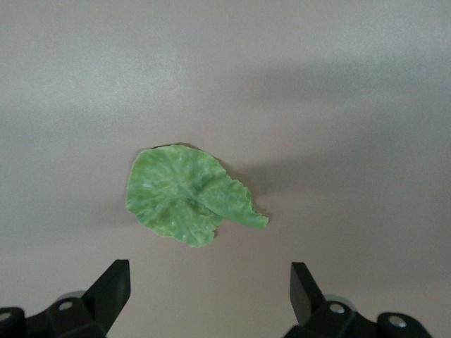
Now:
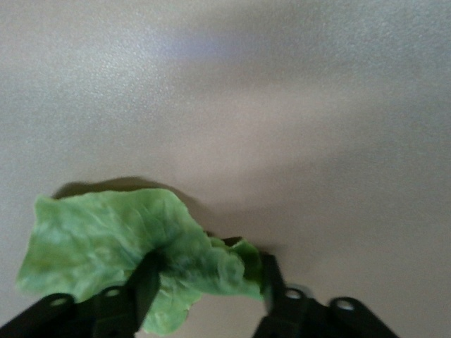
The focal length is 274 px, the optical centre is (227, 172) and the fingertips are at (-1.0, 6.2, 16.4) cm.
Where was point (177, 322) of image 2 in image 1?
[208, 238]
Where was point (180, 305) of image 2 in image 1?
[210, 226]
